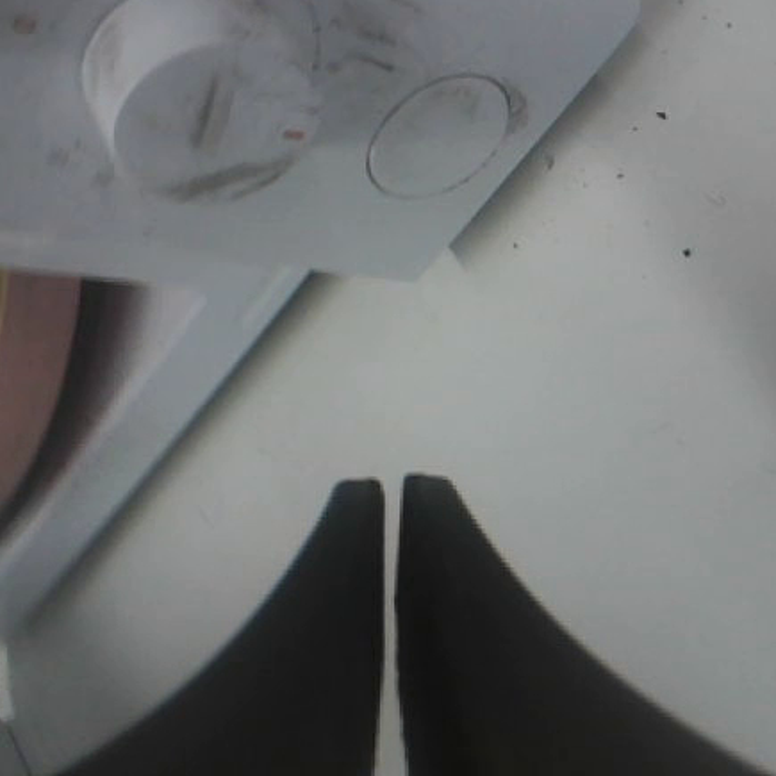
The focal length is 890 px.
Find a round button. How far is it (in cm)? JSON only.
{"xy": [439, 132], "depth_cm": 19.7}
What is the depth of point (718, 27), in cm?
20.2
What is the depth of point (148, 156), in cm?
14.7
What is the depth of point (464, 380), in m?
0.251
